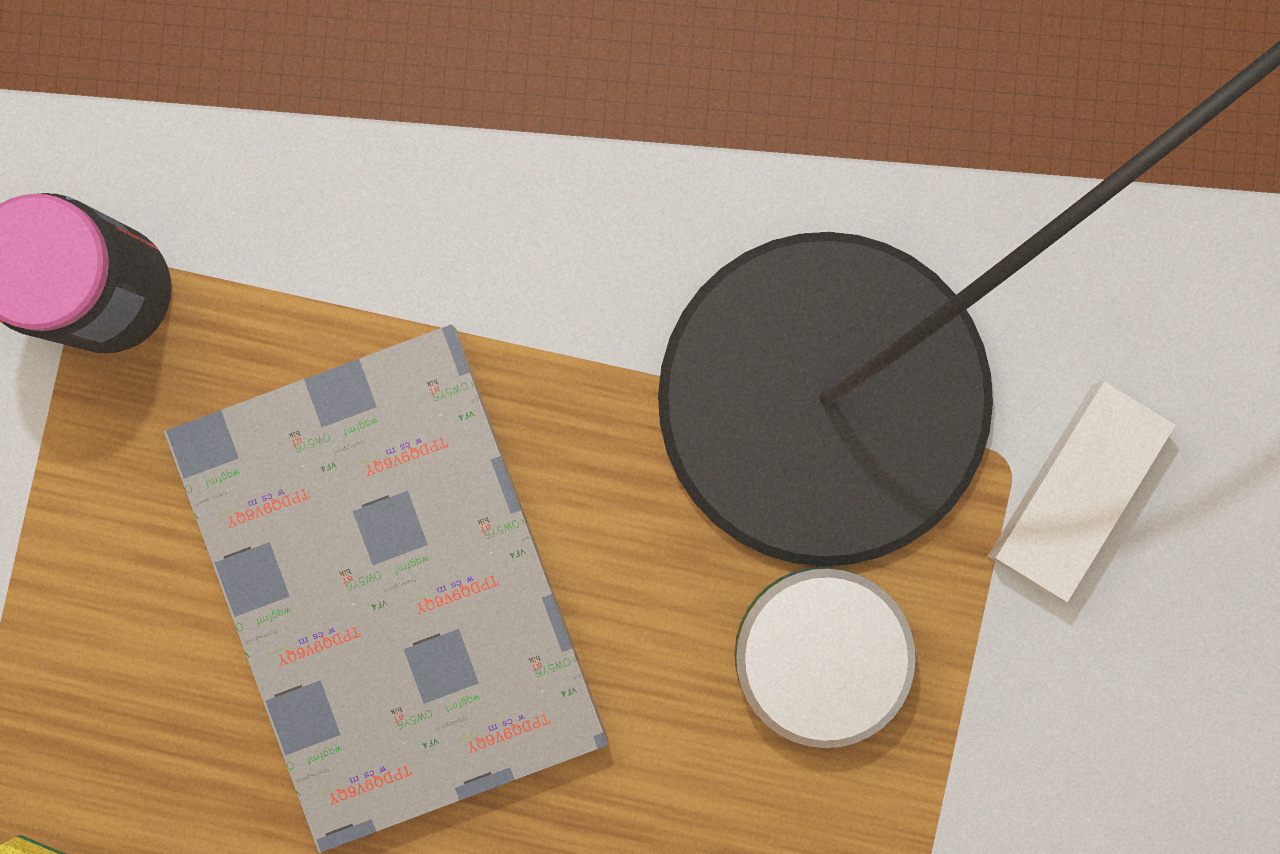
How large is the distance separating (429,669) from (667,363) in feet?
0.610

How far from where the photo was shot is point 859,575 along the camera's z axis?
3.789 feet

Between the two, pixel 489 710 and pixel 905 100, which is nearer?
pixel 489 710

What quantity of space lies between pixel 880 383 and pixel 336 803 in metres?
0.329

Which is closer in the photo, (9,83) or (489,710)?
(489,710)

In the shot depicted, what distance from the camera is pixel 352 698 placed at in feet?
3.800

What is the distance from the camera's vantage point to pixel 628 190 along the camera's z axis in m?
1.192

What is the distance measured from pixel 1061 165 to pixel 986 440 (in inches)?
34.20

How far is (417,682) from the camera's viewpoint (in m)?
1.158

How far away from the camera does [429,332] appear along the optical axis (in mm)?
1163

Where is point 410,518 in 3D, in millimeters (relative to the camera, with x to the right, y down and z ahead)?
(-110, 44, 1160)

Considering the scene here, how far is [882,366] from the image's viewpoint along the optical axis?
40.01 inches

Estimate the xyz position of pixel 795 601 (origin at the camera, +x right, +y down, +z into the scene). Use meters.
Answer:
(0.074, 0.083, 1.151)

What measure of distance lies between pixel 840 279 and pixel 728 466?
10.5cm

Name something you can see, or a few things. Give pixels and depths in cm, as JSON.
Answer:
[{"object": "can", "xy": [824, 657], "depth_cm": 115.0}, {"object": "block", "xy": [1081, 490], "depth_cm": 115.7}]

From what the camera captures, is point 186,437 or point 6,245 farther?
point 186,437

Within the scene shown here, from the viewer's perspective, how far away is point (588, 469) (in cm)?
118.8

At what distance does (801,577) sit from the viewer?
1.153 metres
